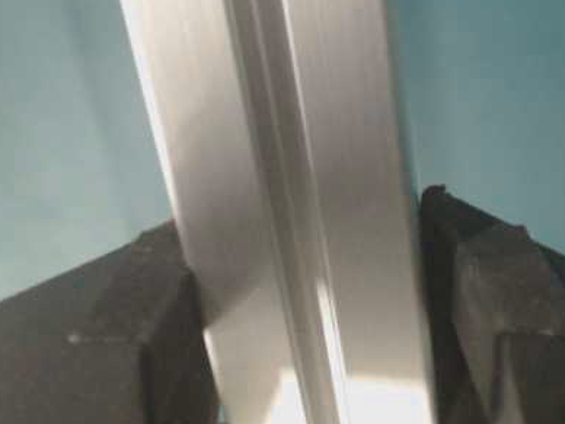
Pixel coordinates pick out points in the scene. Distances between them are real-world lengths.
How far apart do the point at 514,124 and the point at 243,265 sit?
350mm

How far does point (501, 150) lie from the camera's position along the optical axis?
0.460 m

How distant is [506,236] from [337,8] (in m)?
0.037

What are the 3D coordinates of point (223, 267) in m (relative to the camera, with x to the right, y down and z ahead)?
(-0.008, 0.007, 0.126)

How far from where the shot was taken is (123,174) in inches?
18.96

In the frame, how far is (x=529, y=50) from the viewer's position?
43.5 cm

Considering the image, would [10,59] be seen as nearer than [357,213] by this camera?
No

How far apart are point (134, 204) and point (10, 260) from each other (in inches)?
3.11

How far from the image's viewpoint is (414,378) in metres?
0.131

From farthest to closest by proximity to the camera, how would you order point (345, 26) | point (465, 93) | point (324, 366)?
point (465, 93)
point (324, 366)
point (345, 26)

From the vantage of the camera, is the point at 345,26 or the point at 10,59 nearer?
the point at 345,26

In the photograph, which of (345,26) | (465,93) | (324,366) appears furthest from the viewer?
(465,93)

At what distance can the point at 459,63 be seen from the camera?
44.1 cm

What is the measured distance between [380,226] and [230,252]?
2.0cm

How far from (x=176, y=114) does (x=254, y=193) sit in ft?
0.046

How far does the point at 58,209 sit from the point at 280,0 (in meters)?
0.398

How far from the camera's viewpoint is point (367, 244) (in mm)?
124

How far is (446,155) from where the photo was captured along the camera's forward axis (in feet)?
1.521

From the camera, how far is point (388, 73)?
116 millimetres

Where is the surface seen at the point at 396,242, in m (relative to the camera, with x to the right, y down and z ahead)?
(0.015, 0.004, 0.124)

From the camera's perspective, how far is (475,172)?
18.35 inches

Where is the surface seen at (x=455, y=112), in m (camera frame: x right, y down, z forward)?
(0.083, -0.047, 0.453)

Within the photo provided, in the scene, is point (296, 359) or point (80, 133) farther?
point (80, 133)
